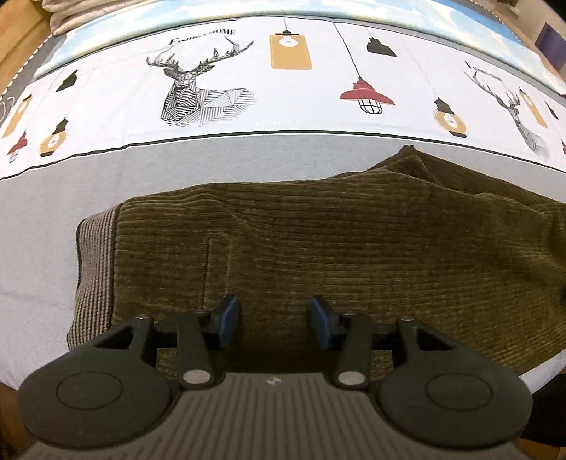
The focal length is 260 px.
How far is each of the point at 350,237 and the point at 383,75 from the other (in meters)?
0.311

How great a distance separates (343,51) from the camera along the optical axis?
333 mm

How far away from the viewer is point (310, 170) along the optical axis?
0.849 ft

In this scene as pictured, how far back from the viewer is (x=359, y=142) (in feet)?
0.894

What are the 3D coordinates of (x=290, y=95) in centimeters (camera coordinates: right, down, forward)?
(1.8, -17.7, 29.5)

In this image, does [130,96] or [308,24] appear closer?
[130,96]

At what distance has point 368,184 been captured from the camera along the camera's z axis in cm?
16.6

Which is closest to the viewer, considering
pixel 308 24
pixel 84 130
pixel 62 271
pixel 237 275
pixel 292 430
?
pixel 292 430

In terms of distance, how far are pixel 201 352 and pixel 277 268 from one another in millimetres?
84

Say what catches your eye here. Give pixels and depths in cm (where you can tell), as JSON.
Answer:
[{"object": "bed sheet", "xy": [42, 219]}, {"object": "striped brown waistband", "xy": [94, 269]}, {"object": "line-drawn stag", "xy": [193, 90], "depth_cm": 30.1}, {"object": "olive-green corduroy pants", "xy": [336, 255], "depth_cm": 15.5}]

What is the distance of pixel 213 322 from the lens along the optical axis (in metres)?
0.099

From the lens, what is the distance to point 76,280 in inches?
8.70

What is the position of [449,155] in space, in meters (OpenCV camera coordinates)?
(0.218, -0.104, 0.270)

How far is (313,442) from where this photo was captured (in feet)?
0.131

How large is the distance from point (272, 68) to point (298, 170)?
0.180 m

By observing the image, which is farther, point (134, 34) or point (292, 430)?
point (134, 34)

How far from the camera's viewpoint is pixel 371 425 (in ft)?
0.141

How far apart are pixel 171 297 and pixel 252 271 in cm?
5.2
